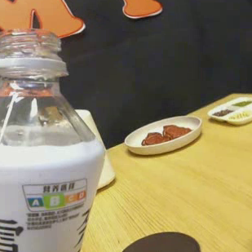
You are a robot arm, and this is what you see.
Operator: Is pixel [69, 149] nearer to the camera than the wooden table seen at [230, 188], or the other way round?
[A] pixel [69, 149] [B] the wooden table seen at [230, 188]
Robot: [A]
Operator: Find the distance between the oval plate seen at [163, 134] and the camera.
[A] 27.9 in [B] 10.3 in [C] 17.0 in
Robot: [A]
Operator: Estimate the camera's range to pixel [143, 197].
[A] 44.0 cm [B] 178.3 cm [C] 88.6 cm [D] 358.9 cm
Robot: [A]
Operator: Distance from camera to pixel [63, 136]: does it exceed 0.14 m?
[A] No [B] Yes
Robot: [A]
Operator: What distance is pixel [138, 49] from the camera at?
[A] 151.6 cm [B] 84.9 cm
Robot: [B]
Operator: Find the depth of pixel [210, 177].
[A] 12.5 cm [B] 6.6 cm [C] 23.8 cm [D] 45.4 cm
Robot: [D]
